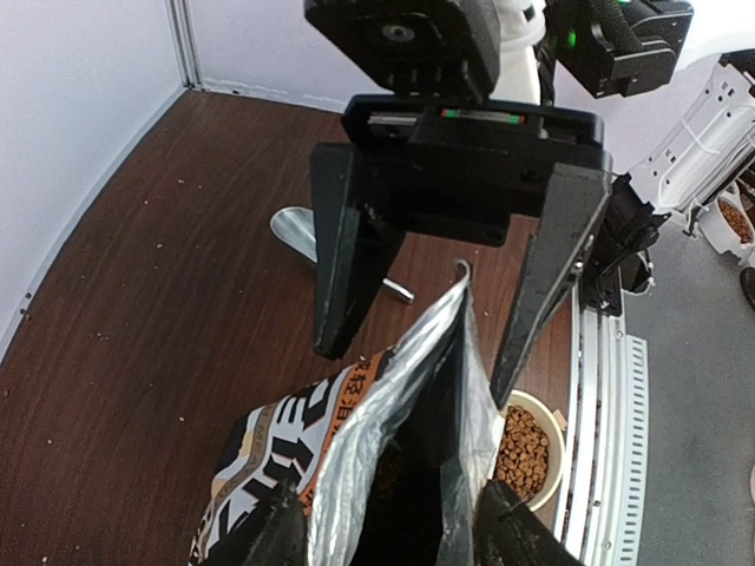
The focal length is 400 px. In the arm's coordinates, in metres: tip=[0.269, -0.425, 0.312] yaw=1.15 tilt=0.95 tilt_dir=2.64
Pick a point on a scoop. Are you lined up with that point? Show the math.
Scoop: at (291, 223)
Going straight down, the gripper lands at: (354, 503)
Offset right in the picture: about -0.083 m
Offset up in the picture: about 0.278 m
Picture right, in the arm's axes = (cos(yaw), sin(yaw)) = (cos(1.15), sin(1.15)) = (0.408, 0.913)
Picture up, in the arm's axes = (-sin(yaw), cos(yaw)) = (-0.913, 0.408)
Move = offset right * picture right + offset up * picture up = -0.083 * (0.408, 0.913) + 0.278 * (-0.913, 0.408) = (-0.288, 0.038) m
Goal = tip + move = (0.269, -0.425) + (-0.288, 0.038) = (-0.019, -0.387) m
Length of the move = sqrt((-0.288)^2 + 0.038^2) = 0.290 m
Lined up (within 0.02 m)? 0.290 >= 0.02, so no
